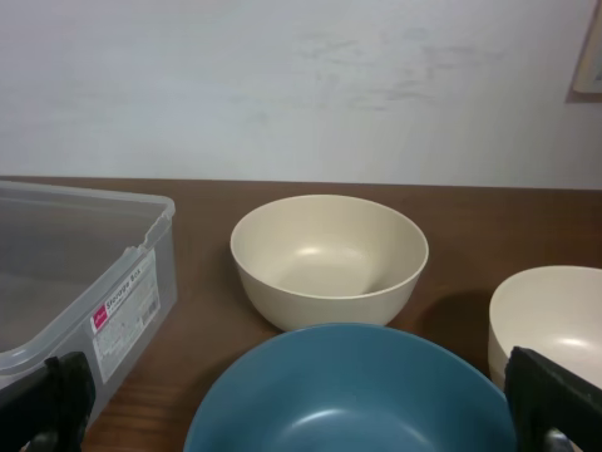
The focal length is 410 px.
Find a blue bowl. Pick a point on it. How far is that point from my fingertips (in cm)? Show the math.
Where the fingertips would meet: pixel (287, 374), depth ≈ 9.5 cm
Blue bowl: pixel (351, 388), depth ≈ 26.4 cm
Ahead = object depth - fingertip depth = 26.4 - 9.5 = 16.9 cm
Right of the fingertips ≈ 4.1 cm
Down from the fingertips ≈ 7.2 cm
Total distance = sqrt(ahead^2 + right^2 + down^2) = sqrt(16.9^2 + 4.1^2 + 7.2^2) = 18.8 cm
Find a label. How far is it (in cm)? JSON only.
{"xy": [121, 319], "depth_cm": 26.8}
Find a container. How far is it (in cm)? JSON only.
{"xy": [64, 249], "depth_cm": 37.9}
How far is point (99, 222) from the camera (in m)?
0.36
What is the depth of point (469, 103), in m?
0.57
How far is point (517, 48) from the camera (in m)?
0.53
